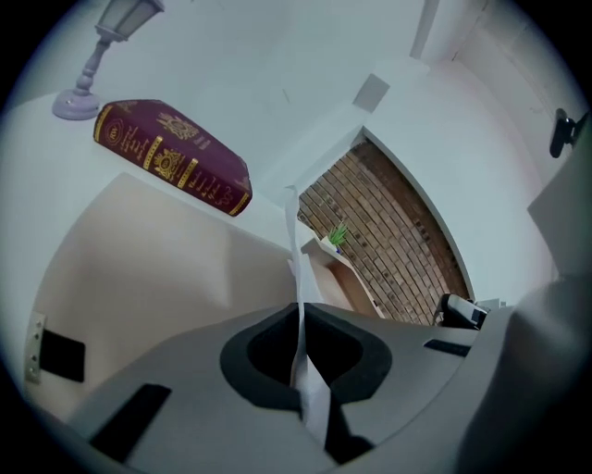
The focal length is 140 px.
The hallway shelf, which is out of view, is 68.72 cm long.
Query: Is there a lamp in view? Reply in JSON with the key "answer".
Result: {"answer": "yes"}
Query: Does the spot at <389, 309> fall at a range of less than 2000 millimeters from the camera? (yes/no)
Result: yes
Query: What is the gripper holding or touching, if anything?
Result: A thin white paper-like strip
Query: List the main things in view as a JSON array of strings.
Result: ["book", "lamp", "brick wall", "green plant", "white paper-like strip", "gripper"]
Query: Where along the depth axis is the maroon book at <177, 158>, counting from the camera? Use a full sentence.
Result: The distance from the camera to the maroon book at <177, 158> is 110 millimeters.
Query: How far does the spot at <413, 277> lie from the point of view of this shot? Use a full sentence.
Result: The spot at <413, 277> lies at roughly 839 millimeters from the camera.
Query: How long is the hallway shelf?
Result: 68.72 cm
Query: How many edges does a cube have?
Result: 12 edges
